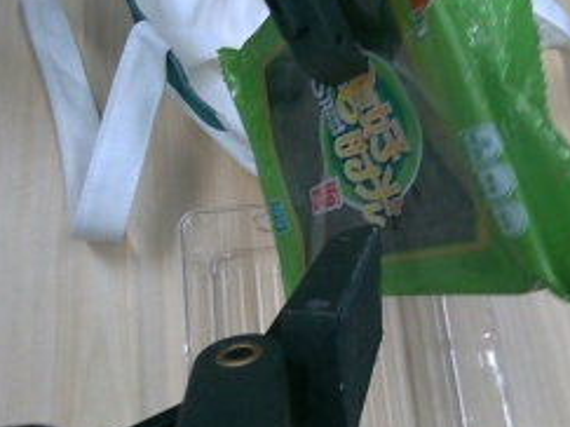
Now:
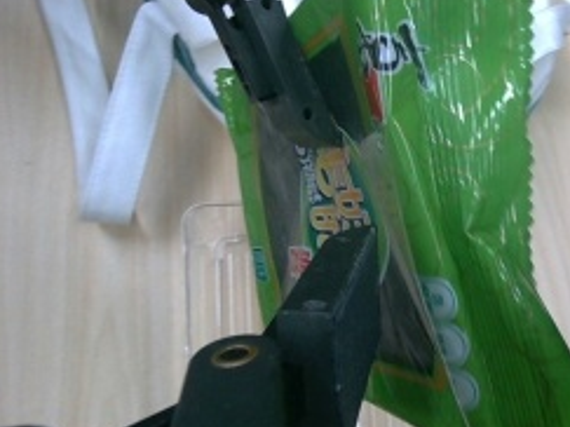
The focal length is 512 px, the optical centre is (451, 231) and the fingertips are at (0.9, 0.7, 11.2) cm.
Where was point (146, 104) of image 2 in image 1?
[139, 120]
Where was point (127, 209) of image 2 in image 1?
[120, 225]
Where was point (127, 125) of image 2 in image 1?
[121, 139]
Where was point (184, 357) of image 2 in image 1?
[183, 366]
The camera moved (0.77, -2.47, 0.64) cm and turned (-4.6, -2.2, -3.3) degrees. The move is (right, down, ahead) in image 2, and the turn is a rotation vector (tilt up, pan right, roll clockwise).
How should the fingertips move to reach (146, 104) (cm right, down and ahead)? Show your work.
Match in image 1: (139, 120)
Lens distortion: small
Without the rotation = (139, 120) rotated by (4.6, 2.2, 3.3) degrees = (167, 62)
Disparity in y = 62 − 104 = -42 px
Pixels from centre = 62 − 231 = -169 px
Depth = (focal length × move down − pixels from centre × move ahead) ÷ disparity = (512 × (-2.47) − (-169) × 0.64) ÷ (-42) = (-1264.64 − (-108.16)) ÷ (-42) = -1156.48 ÷ (-42) = 27.5 cm
Right of the camera ≈ -16.6 cm
Down from the camera ≈ -6.9 cm
From the fingertips = (right, down, depth) − fingertips = (-16.6, -6.9, 27.5) − (0.9, 0.7, 11.2) = (-17.5, -7.6, 16.3) cm
Would the fingertips close on that exact spot? no
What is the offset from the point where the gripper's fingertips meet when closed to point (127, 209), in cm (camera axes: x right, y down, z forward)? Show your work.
Match in image 1: (120, 225)
Lens distortion: small
Without the rotation = (120, 225) rotated by (4.6, 2.2, 3.3) degrees = (148, 166)
Disparity in y = 166 − 209 = -43 px
Pixels from centre = 166 − 231 = -65 px
Depth = (focal length × move down − pixels from centre × move ahead) ÷ disparity = (512 × (-2.47) − (-65) × 0.64) ÷ (-43) = (-1264.64 − (-41.6)) ÷ (-43) = -1223.04 ÷ (-43) = 28.4 cm
Right of the camera ≈ -18.2 cm
Down from the camera ≈ -1.2 cm
From the fingertips = (right, down, depth) − fingertips = (-18.2, -1.2, 28.4) − (0.9, 0.7, 11.2) = (-19.1, -1.9, 17.2) cm
Would the fingertips close on that exact spot? no
